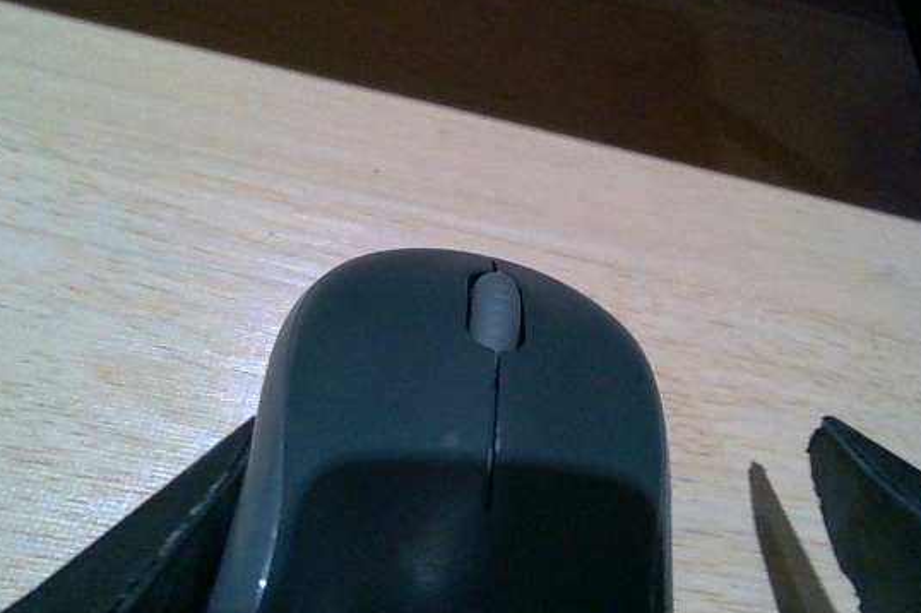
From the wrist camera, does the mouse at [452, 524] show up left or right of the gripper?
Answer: left
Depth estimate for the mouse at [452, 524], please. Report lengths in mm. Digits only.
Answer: 74
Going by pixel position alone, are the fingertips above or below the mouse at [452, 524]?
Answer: above
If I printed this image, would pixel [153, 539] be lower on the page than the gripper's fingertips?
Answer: yes
